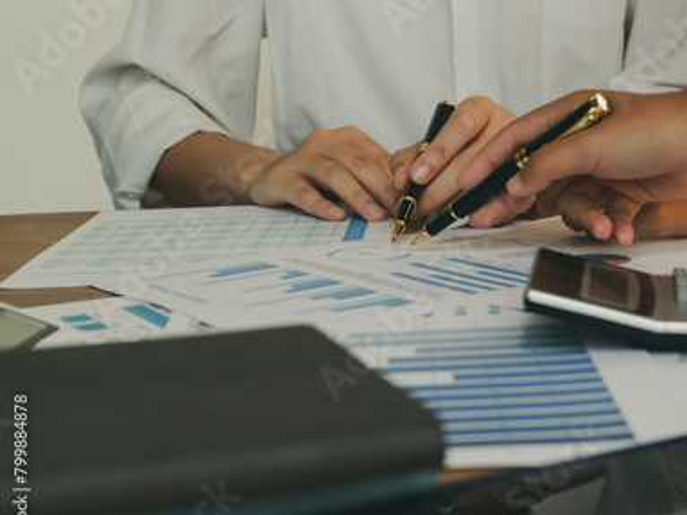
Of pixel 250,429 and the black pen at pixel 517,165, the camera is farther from the black pen at pixel 517,165.
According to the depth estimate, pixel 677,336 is 22.3 inches from the camera.
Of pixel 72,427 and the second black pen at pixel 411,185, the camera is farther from the second black pen at pixel 411,185.
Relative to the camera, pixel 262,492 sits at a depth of 16.7 inches.
